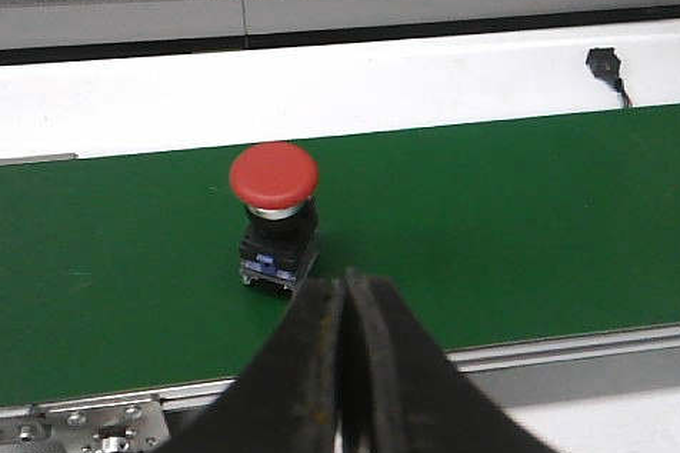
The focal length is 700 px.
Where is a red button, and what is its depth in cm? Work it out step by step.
Location: (275, 175)
Opposite edges: (230, 175), (317, 175)
Span in the image = 317 − 230 = 87 px
Actual span ≈ 3.7 cm
Depth = focal length × actual span ÷ span in the image = 700 × 3.7 ÷ 87 = 29.8 cm
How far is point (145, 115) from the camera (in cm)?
53.3
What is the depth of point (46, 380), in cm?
31.6
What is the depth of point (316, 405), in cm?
7.6
